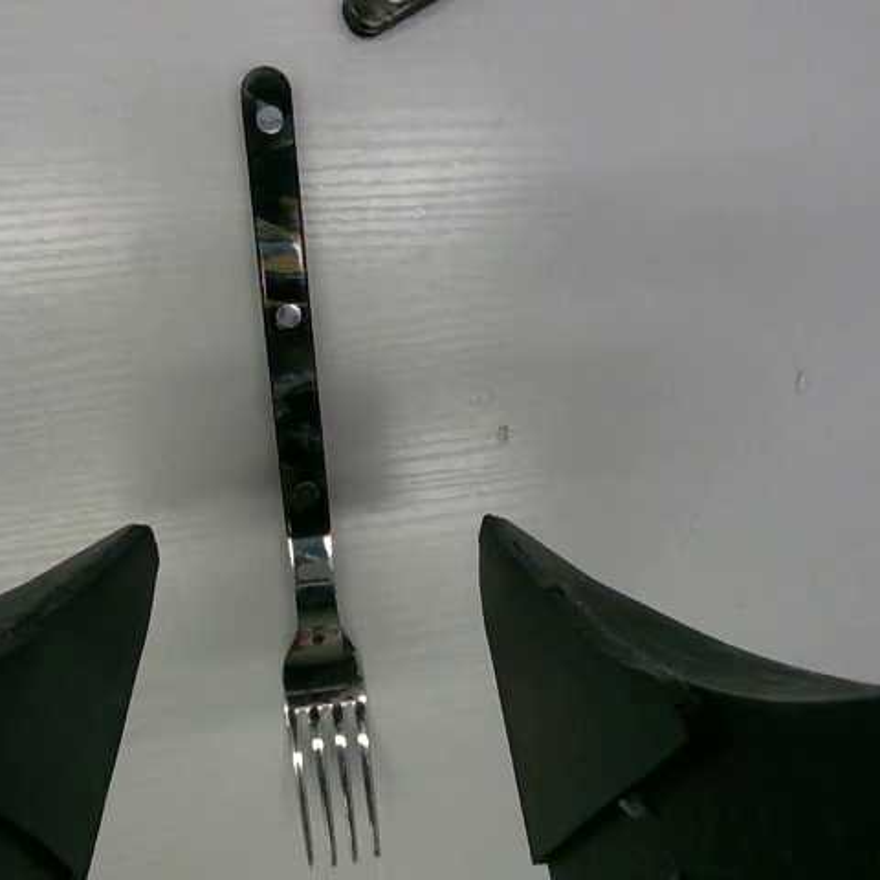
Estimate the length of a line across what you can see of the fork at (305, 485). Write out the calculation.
Real span ≈ 19.6 cm
Opposite edges: (268, 69), (331, 768)
Apparent span = √((331 − 268)² + (768 − 69)²) = 702 px
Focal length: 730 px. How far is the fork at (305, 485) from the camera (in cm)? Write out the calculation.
Depth = focal length × real span / apparent span = 730 × 19.6 / 702 = 20.4 cm
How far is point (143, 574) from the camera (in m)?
0.141
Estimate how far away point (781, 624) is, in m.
0.231
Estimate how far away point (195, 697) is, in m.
0.211
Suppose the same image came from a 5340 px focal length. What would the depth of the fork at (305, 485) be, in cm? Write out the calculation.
Depth = focal length × real span / apparent span = 5340 × 19.6 / 702 = 149.1 cm
